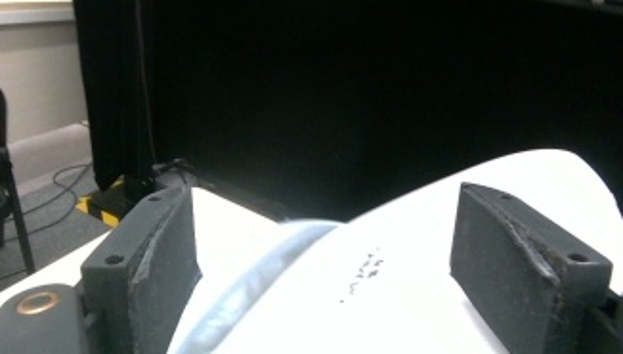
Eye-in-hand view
The surface at x=341, y=144 is how far from the camera?
(A) 510.0cm
(B) 262.0cm
(C) 134.6cm
Answer:
C
The surface at x=608, y=146 is how far from the camera?
(A) 102.6cm
(B) 60.3cm
(C) 174.5cm
Answer:
A
The surface at x=339, y=14 is how far from the camera?
(A) 119.7cm
(B) 220.4cm
Answer:
A
The surface at x=220, y=243 is how far from the camera?
(A) 86.4cm
(B) 59.6cm
(C) 41.1cm
(D) 28.4cm
Answer:
B
The surface at x=503, y=136 is how far from the camera?
(A) 496.5cm
(B) 112.4cm
(C) 184.4cm
(D) 302.5cm
Answer:
B
The surface at x=558, y=35 is how far from the camera?
(A) 185.6cm
(B) 98.4cm
Answer:
B
